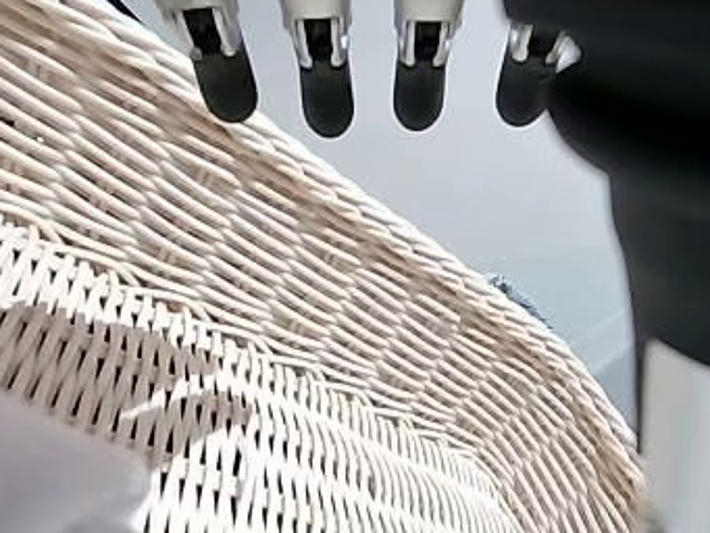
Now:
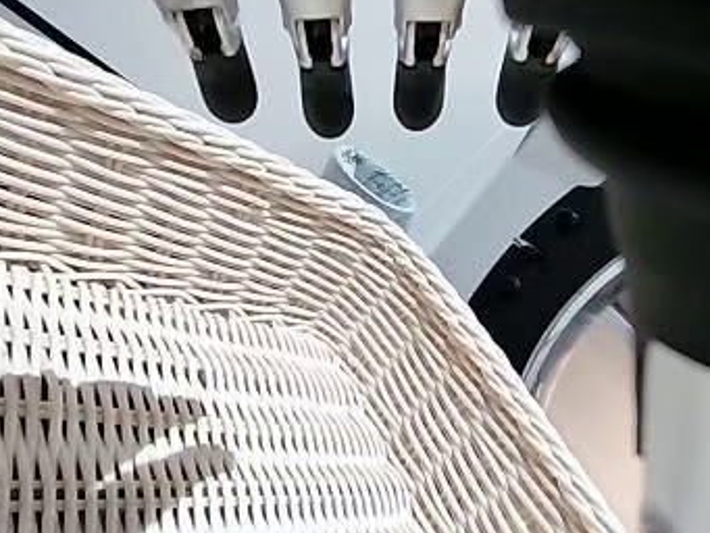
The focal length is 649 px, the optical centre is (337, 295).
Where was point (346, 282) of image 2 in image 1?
[518, 412]
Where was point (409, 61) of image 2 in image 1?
on the gripper
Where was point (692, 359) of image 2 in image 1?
on the gripper
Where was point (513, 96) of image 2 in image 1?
on the gripper
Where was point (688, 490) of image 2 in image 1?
on the gripper
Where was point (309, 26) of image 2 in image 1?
on the gripper
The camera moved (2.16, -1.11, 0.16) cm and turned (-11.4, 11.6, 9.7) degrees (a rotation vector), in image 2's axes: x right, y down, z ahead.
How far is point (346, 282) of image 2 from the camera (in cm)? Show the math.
In image 1: (518, 412)
Lens distortion: small
With the camera's turn undone = (518, 412) rotated by (11.4, -11.6, -9.7) degrees = (387, 260)
Shift in x = 387 − 346 = 41 px
Pixels from centre = 387 − 337 = 50 px
Depth = (focal length × move right − pixels from centre × move ahead) ÷ shift = (649 × 2.16 − 50 × 0.16) ÷ 41 = (1401.84 − 8) ÷ 41 = 1393.84 ÷ 41 = 34.0 cm
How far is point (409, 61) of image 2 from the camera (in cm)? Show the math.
In image 1: it moves with the camera, so can't triangulate
Depth ≈ 16.6 cm
